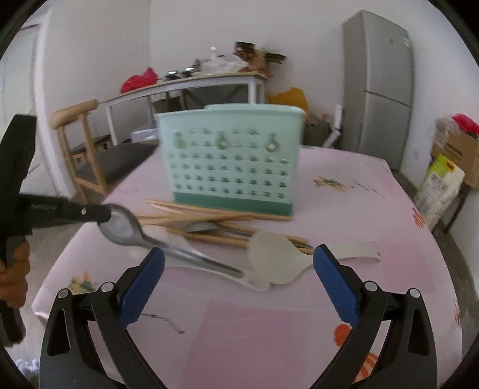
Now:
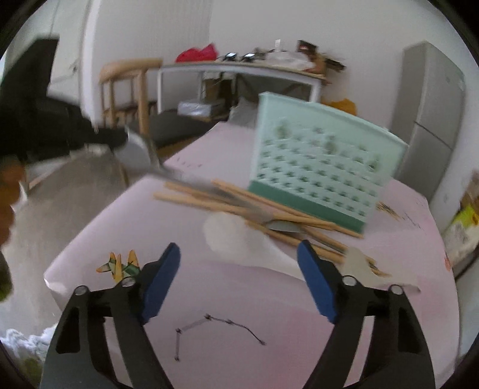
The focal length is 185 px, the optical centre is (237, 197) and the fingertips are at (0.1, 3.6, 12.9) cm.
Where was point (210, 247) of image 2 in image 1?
[131, 256]
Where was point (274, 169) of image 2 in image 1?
[186, 177]
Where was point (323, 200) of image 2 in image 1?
[236, 193]
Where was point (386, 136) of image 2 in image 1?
[277, 113]
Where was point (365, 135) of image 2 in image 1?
[253, 120]
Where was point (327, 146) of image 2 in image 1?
[221, 143]
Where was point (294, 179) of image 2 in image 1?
[205, 181]
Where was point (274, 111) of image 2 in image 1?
[168, 127]
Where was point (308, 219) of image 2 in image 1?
[225, 215]
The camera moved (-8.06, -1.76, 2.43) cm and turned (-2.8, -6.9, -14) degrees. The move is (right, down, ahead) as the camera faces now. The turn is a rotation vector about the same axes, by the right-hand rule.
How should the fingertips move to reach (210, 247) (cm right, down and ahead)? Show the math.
In image 1: (131, 256)
Lens distortion: too large to triangulate
Depth by eye ≈ 18.9 cm
Right of the camera ≈ -2.8 cm
Down from the camera ≈ 5.3 cm
From the fingertips = (right, down, depth) − fingertips = (-2.8, 5.3, 18.9) − (0.1, 3.6, 12.9) = (-2.9, 1.7, 6.0) cm
Between the fingers? no
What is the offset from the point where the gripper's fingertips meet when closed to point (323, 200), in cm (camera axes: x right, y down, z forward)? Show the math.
In image 1: (236, 193)
Lens distortion: too large to triangulate
Depth by eye ≈ 22.4 cm
Right of the camera ≈ 11.4 cm
Down from the camera ≈ 0.4 cm
From the fingertips = (right, down, depth) − fingertips = (11.4, 0.4, 22.4) − (0.1, 3.6, 12.9) = (11.3, -3.2, 9.5) cm
Between the fingers? no
